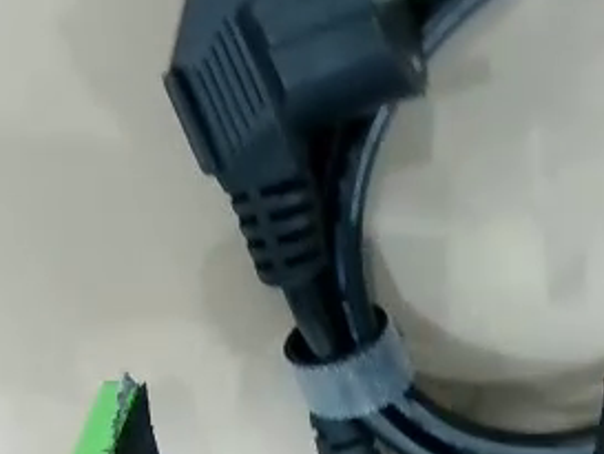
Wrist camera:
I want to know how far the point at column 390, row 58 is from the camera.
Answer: 11 centimetres
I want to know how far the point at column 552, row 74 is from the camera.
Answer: 15 centimetres
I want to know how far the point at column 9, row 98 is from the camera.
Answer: 14 centimetres
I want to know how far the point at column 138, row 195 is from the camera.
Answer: 15 centimetres
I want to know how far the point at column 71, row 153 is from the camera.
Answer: 15 centimetres
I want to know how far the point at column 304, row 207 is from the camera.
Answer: 13 centimetres
